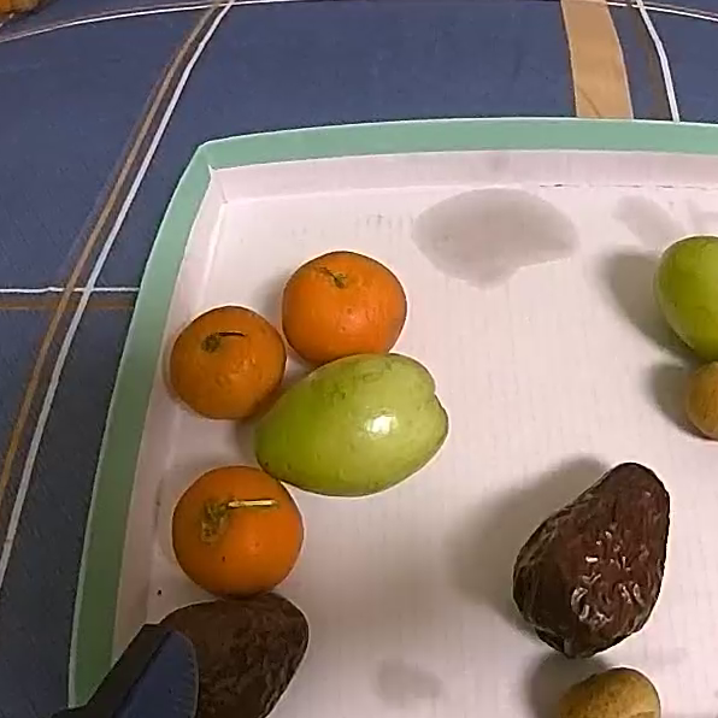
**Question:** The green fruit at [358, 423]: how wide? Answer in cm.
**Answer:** ~5.1 cm

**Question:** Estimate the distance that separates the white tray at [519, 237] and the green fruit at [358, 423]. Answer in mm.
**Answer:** ~115 mm

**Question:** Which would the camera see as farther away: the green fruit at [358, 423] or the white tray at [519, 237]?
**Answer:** the white tray

